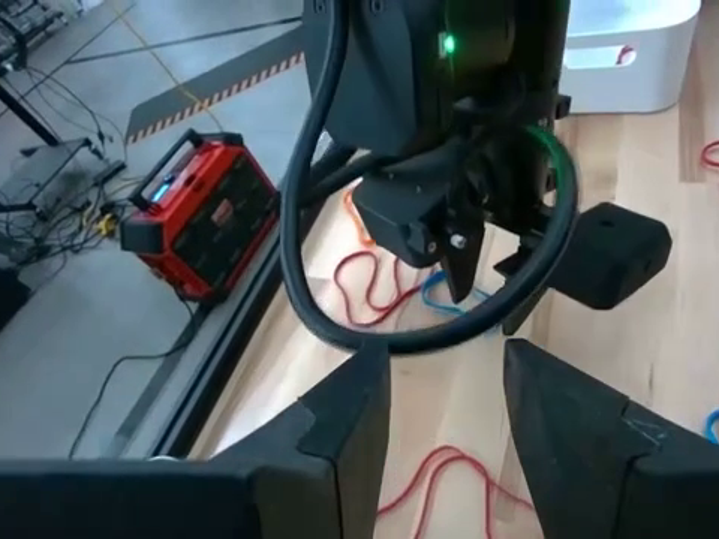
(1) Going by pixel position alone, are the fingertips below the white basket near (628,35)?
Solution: Yes.
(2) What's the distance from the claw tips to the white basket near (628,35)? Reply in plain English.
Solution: Straight-line range from the fingertips to the white basket near (628,35): 37.1 cm.
